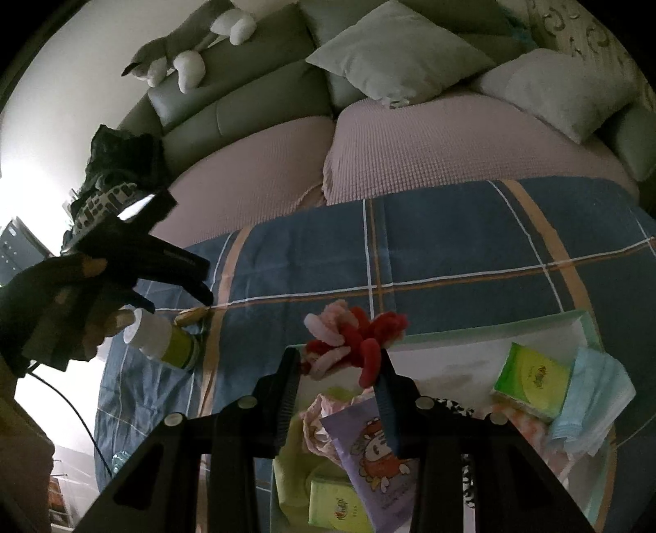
**Question:** Work out how far the surface at <367, 344> is from the camera's viewpoint. Round it.
**Answer:** 0.10 metres

**Question:** Depth-wise, which is further back, the surface at <122, 234> or the surface at <170, 334>?
**Answer:** The surface at <170, 334>

**Question:** What's the range from the camera to the surface at <291, 299>? Round it.
**Answer:** 0.28 metres

